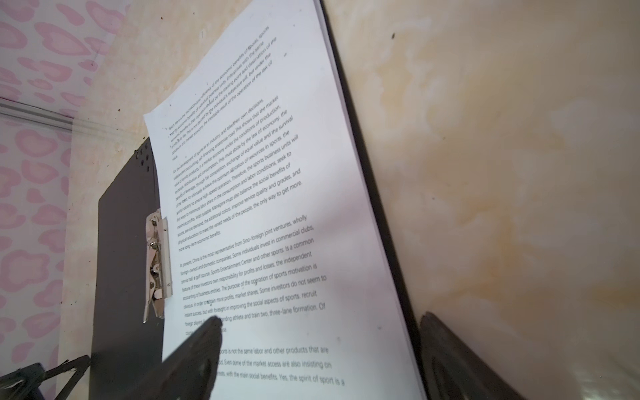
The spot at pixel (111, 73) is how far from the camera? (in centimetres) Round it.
42 cm
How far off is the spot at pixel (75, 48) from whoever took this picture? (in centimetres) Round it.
47 cm
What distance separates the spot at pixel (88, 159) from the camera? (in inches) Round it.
19 in
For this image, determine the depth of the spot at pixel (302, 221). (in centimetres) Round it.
13 cm
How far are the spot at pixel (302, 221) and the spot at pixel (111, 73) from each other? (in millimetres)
534 mm
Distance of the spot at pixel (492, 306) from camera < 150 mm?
yes
